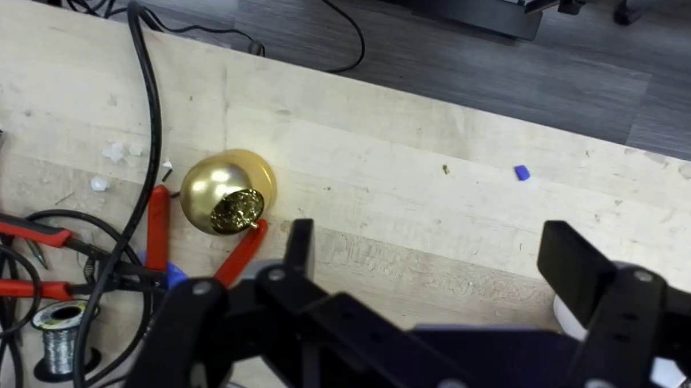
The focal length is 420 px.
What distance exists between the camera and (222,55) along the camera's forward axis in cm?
36.0

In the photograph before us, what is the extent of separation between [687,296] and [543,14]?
4.195 ft

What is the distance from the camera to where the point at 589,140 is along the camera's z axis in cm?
35.7

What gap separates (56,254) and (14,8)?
8.77 inches

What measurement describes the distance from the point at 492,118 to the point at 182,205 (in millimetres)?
267

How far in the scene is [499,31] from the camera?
115.4cm

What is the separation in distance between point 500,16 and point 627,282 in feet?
3.951

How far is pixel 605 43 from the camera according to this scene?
1184 mm

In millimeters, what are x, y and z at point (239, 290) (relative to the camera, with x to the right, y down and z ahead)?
(-29, 27, 116)

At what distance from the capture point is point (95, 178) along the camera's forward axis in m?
0.391

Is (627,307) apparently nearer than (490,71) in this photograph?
Yes

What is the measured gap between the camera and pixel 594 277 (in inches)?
4.92

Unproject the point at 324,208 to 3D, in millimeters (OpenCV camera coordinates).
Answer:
(-19, 13, 385)

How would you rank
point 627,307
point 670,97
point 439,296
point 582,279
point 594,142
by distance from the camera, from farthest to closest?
1. point 670,97
2. point 439,296
3. point 594,142
4. point 582,279
5. point 627,307

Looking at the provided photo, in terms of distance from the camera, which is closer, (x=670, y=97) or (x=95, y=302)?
(x=95, y=302)

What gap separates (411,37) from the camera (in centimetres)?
121.3

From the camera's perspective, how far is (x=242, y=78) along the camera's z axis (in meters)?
0.363

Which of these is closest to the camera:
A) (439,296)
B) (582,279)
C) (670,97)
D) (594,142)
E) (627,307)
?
(627,307)

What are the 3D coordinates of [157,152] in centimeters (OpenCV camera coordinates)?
(-16.4, -3.6, 36.9)

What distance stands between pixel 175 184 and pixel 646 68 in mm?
1343

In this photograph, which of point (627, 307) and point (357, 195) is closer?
point (627, 307)

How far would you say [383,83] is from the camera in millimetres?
1248

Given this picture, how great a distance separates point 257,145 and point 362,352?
1.035 ft
